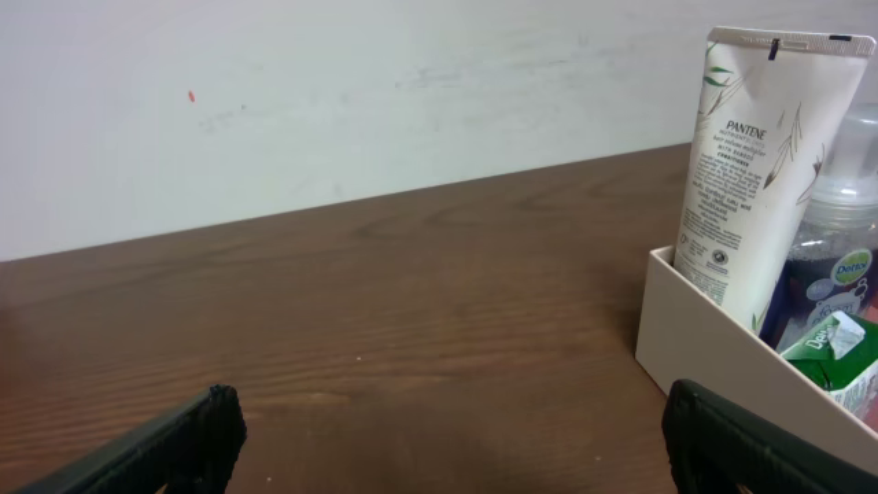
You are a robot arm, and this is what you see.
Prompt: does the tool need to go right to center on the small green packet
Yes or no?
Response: Yes.

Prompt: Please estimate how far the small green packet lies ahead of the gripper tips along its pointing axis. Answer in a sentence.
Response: Depth-wise, along the approach, the small green packet lies in front of the fingers by 10 cm.

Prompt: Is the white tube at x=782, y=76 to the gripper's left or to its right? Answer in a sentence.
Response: The side of the gripper that the white tube is on is the right.

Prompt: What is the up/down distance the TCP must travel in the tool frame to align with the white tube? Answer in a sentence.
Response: The up/down move of the end effector in its own frame that lines it up with the white tube is 6 cm up.

